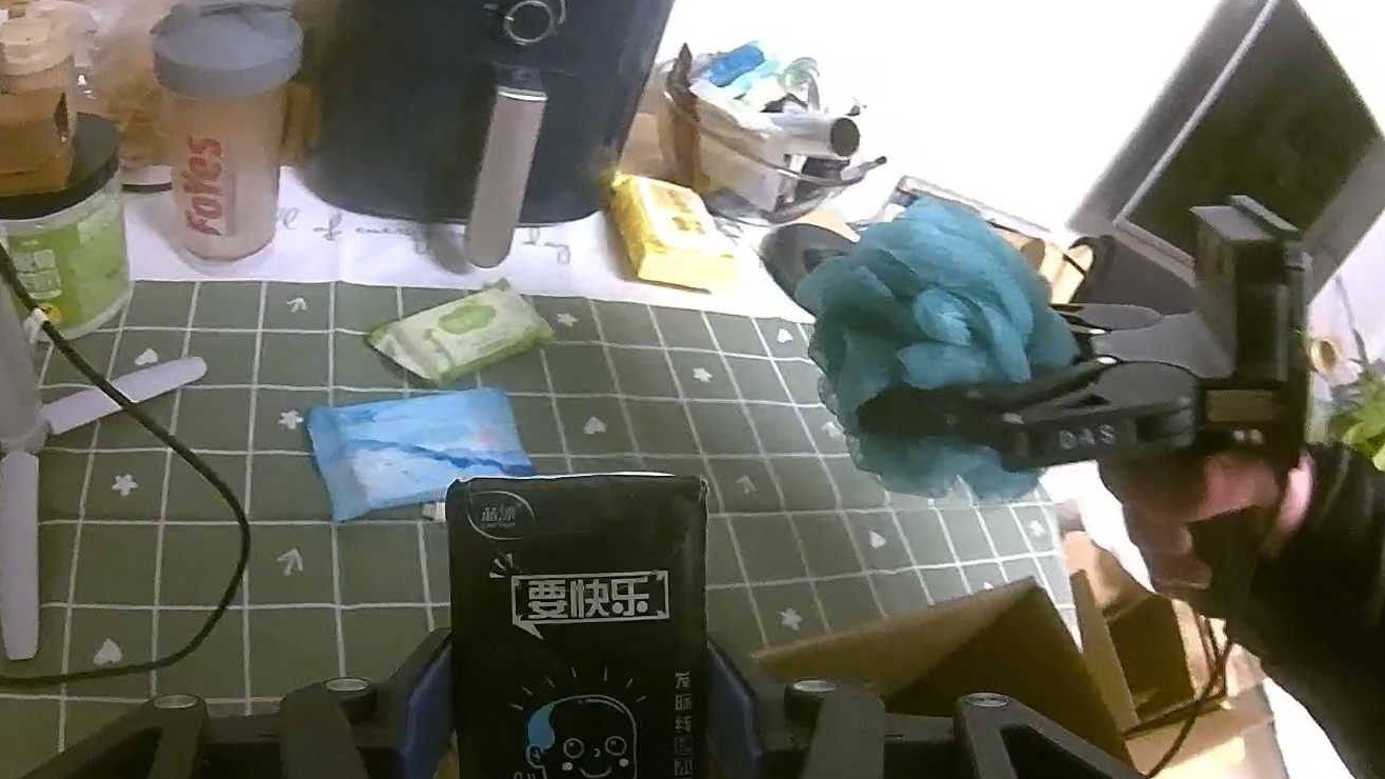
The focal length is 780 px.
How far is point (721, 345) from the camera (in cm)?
59.9
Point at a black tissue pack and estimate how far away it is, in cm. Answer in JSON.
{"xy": [581, 663], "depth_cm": 13.1}
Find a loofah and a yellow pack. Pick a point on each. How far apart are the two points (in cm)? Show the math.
Loofah: pixel (928, 358), depth ≈ 27.1 cm
Yellow pack: pixel (670, 232), depth ≈ 60.8 cm
Offset across the image ≈ 16.1 cm
Depth offset = 60.8 - 27.1 = 33.7 cm
Distance = sqrt(offset across the image^2 + depth offset^2) = sqrt(16.1^2 + 33.7^2) = 37.3 cm
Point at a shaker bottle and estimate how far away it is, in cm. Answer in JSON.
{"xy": [223, 126], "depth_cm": 39.5}
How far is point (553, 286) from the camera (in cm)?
58.2
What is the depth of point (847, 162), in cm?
65.5
